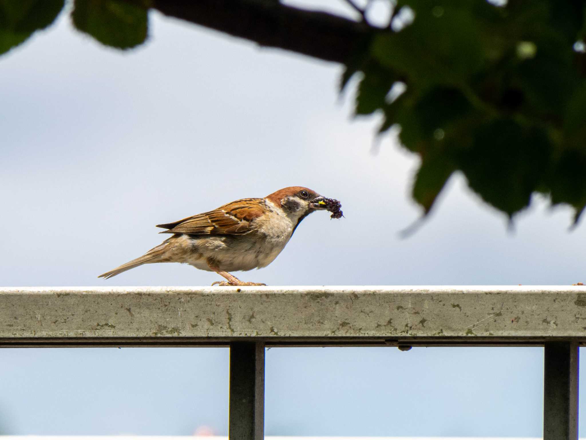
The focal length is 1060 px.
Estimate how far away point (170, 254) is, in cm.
58.3
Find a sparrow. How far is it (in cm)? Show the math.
Position in the image: (235, 234)
Edges: (100, 276), (338, 202)
Apparent size = sqrt((338 - 100)^2 + (276 - 202)^2) = 249 px
True size ≈ 13.7 cm
Depth = focal length * true size / apparent size = 1060 * 13.7 / 249 = 58.3 cm
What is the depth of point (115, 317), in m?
0.432
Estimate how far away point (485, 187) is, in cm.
25.3
